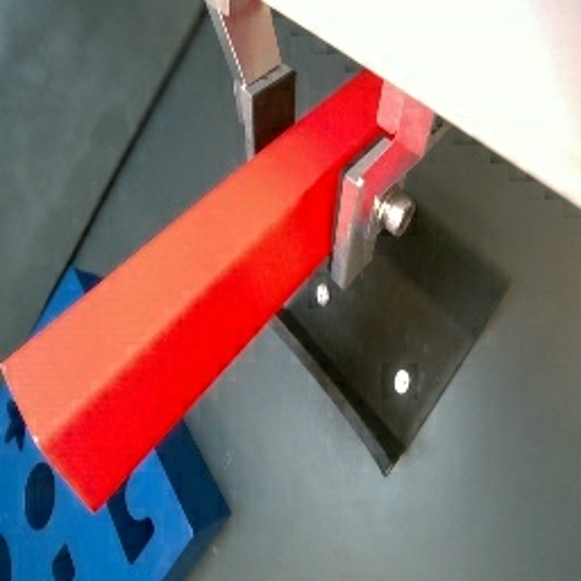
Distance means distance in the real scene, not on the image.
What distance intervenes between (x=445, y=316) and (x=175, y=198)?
27.1 centimetres

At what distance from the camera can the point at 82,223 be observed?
1.344 feet

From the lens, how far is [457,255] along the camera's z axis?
0.219 m

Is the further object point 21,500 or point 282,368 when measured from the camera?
point 21,500

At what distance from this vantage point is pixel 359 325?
26.5 centimetres

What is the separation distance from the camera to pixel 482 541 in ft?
0.722

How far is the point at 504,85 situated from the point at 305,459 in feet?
0.810

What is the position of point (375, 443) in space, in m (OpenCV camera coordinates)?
(0.049, 0.061, 0.191)

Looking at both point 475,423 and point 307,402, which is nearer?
point 475,423

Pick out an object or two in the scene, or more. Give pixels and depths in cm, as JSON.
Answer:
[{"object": "fixture", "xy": [411, 318], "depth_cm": 25.1}]

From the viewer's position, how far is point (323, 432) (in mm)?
271

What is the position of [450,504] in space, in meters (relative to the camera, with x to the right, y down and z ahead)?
(0.109, 0.104, 0.230)

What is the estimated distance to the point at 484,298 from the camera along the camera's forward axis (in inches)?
8.50

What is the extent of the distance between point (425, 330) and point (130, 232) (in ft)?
1.018

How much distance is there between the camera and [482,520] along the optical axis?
222 mm

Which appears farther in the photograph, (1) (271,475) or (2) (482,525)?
(1) (271,475)

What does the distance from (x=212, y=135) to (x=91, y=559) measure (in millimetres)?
303

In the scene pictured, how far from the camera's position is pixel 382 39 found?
0.075m
